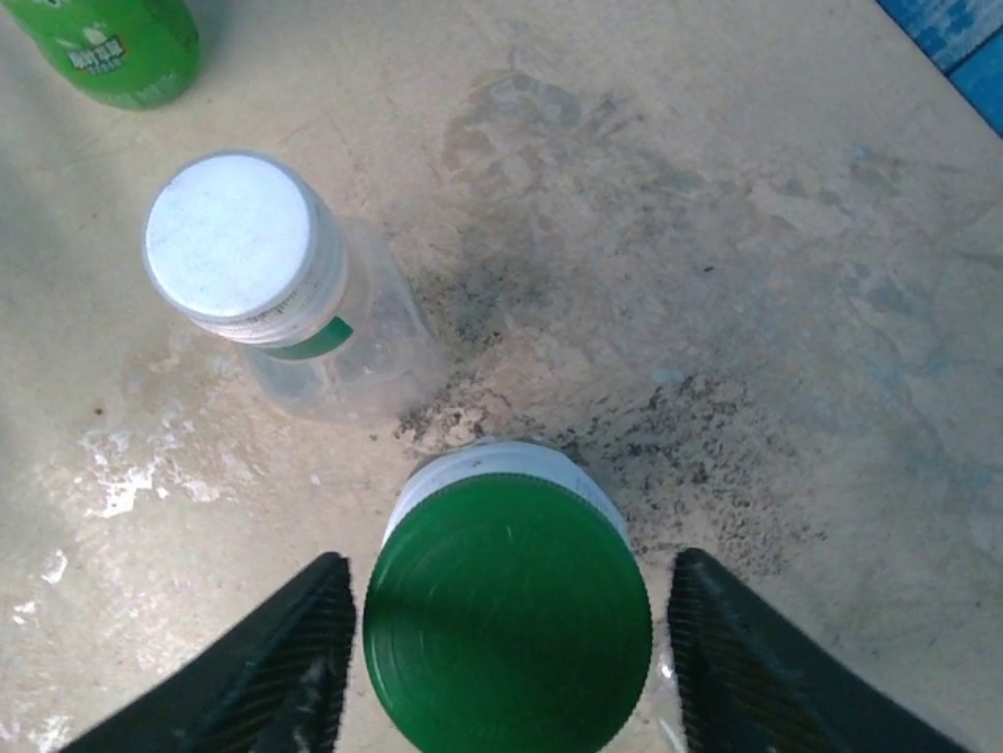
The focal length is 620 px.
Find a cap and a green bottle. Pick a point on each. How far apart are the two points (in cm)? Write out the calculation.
Cap: at (506, 618), depth ~ 8.5 cm
Green bottle: at (127, 54), depth ~ 27.4 cm
Gap in the image plane ~ 24.5 cm
Depth gap = 27.4 - 8.5 = 18.9 cm
Distance = sqrt(gap in the image plane**2 + depth gap**2) = sqrt(24.5**2 + 18.9**2) = 30.9 cm
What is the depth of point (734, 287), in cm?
29.5
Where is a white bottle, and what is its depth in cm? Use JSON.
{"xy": [248, 254], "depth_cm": 13.0}
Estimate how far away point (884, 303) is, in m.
0.294
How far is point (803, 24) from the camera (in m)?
0.315
